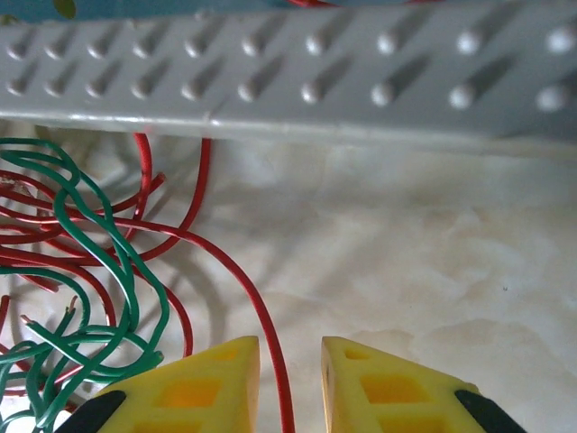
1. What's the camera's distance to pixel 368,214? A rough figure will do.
113 mm
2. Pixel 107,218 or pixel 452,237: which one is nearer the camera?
pixel 452,237
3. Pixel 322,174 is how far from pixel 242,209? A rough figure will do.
31 mm
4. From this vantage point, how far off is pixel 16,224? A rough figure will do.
153 mm
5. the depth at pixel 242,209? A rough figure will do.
128 mm
